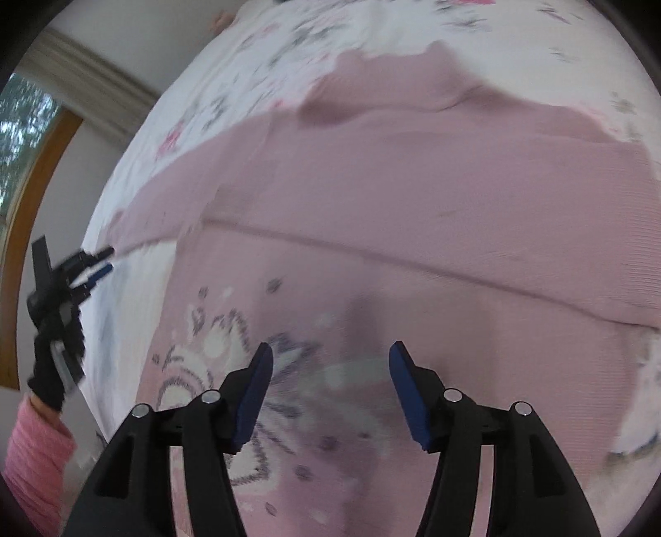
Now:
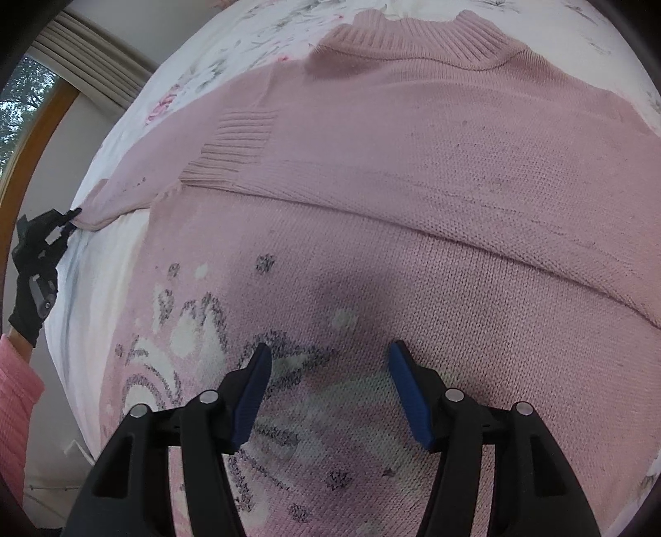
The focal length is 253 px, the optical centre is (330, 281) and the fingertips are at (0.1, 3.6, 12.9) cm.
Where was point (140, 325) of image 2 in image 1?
[175, 337]
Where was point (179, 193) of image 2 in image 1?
[201, 229]
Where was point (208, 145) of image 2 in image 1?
[222, 189]
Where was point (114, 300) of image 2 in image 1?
[148, 318]
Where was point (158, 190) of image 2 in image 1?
[180, 224]
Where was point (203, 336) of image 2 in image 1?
[230, 341]
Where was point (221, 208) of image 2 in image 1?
[239, 242]
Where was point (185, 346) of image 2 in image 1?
[216, 349]
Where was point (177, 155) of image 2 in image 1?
[193, 194]
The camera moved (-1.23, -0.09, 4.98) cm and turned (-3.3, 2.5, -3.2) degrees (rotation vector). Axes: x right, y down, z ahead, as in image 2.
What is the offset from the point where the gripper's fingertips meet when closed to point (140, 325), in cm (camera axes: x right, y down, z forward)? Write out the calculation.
Same point in image 1: (175, 337)
Lens distortion: too large to triangulate
Depth by eye ≈ 16.8 cm
Right of the camera ≈ -16.1 cm
Down from the camera ≈ 3.8 cm
From the fingertips = (right, down, depth) - fingertips = (-16.1, 3.8, 16.8) - (0.1, 3.6, 12.9) = (-16.2, 0.2, 3.9) cm
Between the fingers? no
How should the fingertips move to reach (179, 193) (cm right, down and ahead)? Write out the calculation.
Same point in image 1: (201, 229)
Lens distortion: too large to triangulate
Depth by eye ≈ 19.1 cm
Right of the camera ≈ -13.7 cm
Down from the camera ≈ -8.0 cm
From the fingertips = (right, down, depth) - fingertips = (-13.7, -8.0, 19.1) - (0.1, 3.6, 12.9) = (-13.8, -11.6, 6.2) cm
Between the fingers? no
